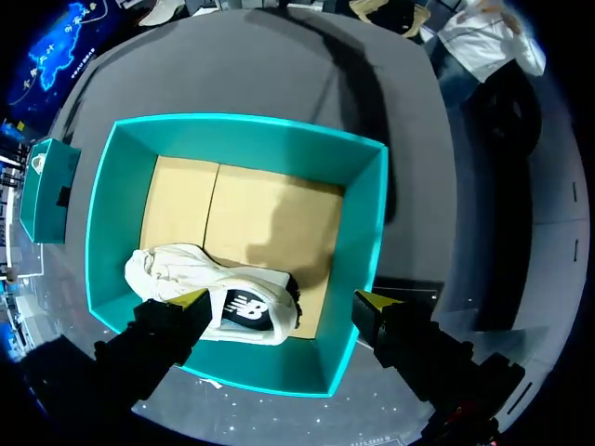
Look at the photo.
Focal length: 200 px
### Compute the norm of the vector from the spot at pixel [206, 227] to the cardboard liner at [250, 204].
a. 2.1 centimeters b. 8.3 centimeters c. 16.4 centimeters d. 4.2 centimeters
b

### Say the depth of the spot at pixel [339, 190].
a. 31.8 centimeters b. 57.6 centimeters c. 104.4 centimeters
a

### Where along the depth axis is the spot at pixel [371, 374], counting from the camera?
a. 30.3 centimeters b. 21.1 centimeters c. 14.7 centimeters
a

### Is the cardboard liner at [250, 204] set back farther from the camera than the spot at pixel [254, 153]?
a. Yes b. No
a

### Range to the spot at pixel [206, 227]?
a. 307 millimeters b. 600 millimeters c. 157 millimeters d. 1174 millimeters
a

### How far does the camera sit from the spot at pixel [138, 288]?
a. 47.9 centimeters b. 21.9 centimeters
b

